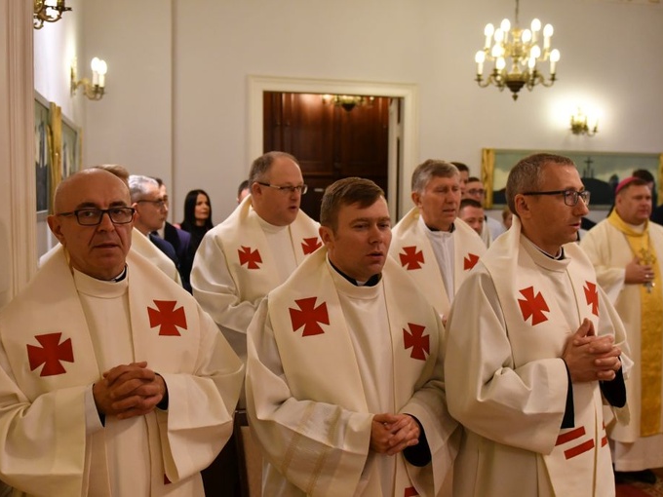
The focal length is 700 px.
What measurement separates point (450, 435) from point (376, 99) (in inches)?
392

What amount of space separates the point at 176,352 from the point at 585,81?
912 cm

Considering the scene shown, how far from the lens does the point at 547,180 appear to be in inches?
108

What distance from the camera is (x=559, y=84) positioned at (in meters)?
10.0

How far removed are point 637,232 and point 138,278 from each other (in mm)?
3948

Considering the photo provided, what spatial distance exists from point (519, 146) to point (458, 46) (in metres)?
1.65

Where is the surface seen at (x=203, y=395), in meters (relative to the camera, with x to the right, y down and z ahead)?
(-0.45, 0.51, 2.46)

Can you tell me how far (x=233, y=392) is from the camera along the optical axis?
2580mm

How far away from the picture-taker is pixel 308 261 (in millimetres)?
2729

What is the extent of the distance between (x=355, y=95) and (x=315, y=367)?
7293 millimetres

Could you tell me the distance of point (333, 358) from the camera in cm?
255

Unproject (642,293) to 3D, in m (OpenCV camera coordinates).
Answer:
(2.29, 0.33, 5.17)

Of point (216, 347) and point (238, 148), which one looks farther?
point (238, 148)

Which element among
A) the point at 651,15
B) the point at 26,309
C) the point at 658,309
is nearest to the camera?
the point at 26,309

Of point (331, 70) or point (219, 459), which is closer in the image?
point (219, 459)

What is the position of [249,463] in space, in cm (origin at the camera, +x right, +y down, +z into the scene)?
(-50, 132, 430)

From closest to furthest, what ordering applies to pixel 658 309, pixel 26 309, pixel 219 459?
pixel 26 309
pixel 219 459
pixel 658 309

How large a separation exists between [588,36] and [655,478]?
6.94m

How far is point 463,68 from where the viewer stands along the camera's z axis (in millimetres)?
9715

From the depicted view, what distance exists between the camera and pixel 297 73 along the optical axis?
9.20 metres

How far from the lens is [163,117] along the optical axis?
8.64m

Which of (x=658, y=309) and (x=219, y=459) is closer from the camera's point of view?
(x=219, y=459)

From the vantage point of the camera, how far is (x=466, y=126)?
978 cm
